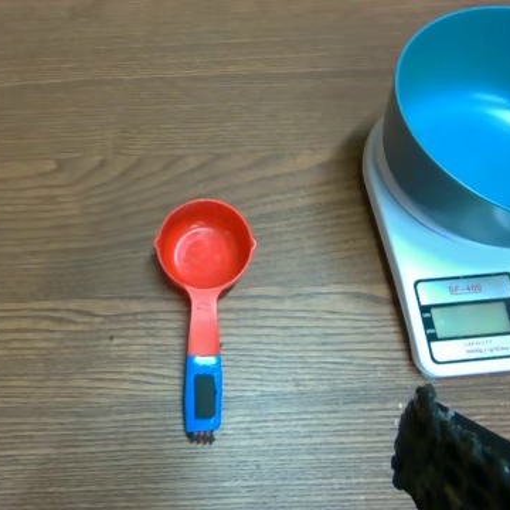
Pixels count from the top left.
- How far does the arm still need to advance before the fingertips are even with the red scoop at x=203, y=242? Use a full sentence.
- Only counting the approach direction, the red scoop at x=203, y=242 is forward of the fingertip plane by 9.0 inches.
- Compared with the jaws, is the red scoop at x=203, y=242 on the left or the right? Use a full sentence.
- To grasp the red scoop at x=203, y=242, the jaws have to slide right.
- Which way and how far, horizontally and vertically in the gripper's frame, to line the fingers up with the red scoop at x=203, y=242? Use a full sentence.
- The alignment correction needed for the red scoop at x=203, y=242 in the gripper's frame is 0.5 inches to the right and 2.5 inches down.
